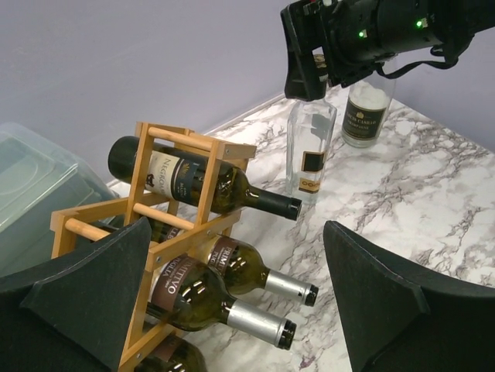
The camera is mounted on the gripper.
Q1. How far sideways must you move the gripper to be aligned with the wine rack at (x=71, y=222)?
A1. 177 mm left

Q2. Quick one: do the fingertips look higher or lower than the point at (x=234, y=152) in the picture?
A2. lower

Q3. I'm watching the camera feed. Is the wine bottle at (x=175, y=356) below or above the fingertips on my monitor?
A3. below

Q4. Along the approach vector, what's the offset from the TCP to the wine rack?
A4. 92 mm

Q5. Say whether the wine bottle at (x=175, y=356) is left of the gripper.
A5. yep

